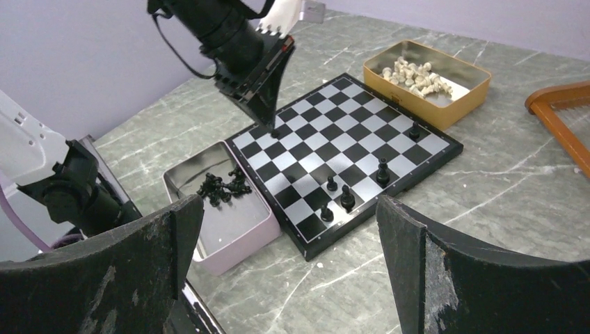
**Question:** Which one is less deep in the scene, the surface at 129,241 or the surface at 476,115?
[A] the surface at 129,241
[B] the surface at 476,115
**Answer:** A

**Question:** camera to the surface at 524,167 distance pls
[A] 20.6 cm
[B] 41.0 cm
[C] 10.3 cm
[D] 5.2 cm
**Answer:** B

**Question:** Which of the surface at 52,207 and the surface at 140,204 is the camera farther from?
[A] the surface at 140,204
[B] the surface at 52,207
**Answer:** A

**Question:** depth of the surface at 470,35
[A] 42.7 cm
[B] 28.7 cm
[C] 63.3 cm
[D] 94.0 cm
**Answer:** C

